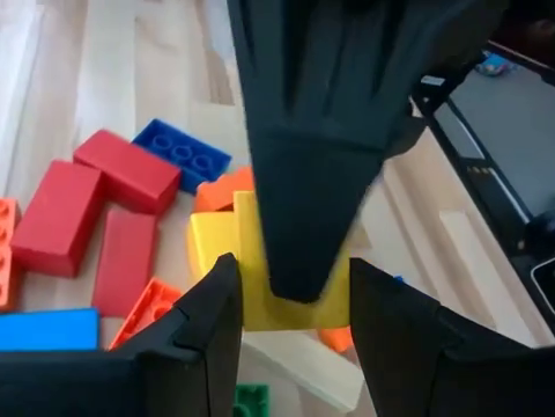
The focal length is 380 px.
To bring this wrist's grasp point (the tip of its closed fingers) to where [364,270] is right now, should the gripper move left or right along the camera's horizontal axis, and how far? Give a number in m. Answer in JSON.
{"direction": "right", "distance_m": 0.018}

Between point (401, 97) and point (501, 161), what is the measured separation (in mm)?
2296

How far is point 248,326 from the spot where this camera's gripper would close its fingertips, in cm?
2.1

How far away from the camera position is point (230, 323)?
7.8cm

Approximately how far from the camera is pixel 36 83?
0.279 meters

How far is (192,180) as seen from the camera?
0.838 feet

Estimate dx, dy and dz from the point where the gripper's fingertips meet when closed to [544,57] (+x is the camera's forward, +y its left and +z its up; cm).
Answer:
(2.0, -8.5, 7.0)

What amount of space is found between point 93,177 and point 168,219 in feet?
0.183

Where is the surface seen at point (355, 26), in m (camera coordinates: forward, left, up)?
(0.076, -0.016, 0.036)

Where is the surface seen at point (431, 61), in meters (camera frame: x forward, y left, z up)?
(0.077, -0.031, 0.030)

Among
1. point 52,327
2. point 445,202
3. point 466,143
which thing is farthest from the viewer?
point 466,143

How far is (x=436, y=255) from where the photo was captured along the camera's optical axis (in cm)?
32.0

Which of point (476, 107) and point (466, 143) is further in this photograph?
point (476, 107)

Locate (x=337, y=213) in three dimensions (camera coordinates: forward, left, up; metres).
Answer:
(0.078, -0.012, -0.001)

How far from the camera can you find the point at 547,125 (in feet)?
8.149

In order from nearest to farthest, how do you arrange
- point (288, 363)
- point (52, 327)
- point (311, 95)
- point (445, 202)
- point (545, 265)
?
point (311, 95) < point (52, 327) < point (288, 363) < point (545, 265) < point (445, 202)

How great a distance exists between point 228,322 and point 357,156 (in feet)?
0.140

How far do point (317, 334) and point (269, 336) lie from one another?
4.0cm

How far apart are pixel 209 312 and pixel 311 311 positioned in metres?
0.034

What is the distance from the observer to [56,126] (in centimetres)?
26.3

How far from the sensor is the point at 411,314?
72 millimetres

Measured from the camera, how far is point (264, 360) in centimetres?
20.9

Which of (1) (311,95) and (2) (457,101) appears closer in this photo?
(1) (311,95)

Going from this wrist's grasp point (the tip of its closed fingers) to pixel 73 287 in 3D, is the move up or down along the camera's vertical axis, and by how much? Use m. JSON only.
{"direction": "down", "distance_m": 0.025}

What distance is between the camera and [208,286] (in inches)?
3.29

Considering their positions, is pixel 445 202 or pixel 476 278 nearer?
pixel 476 278

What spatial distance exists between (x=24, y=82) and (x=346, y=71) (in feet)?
0.971
